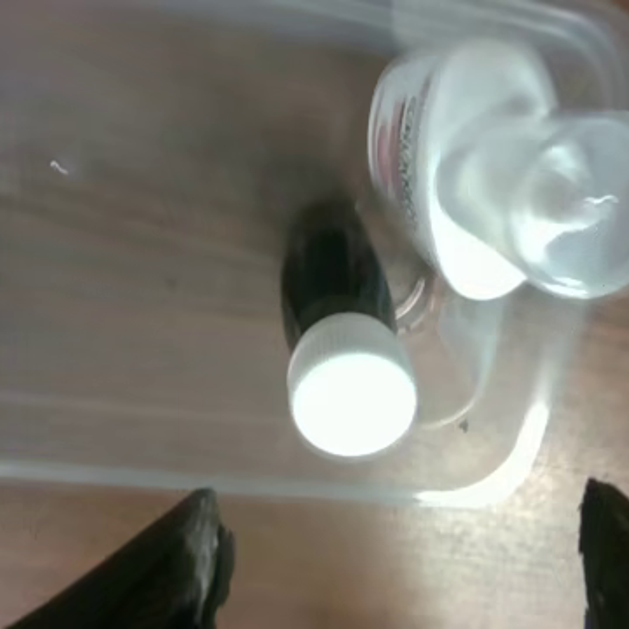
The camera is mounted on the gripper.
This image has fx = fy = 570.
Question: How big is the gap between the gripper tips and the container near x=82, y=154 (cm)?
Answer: I estimate 18.9 centimeters.

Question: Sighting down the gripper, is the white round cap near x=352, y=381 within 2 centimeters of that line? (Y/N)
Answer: Y

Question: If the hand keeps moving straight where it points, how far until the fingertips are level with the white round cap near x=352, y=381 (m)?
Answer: About 0.043 meters.

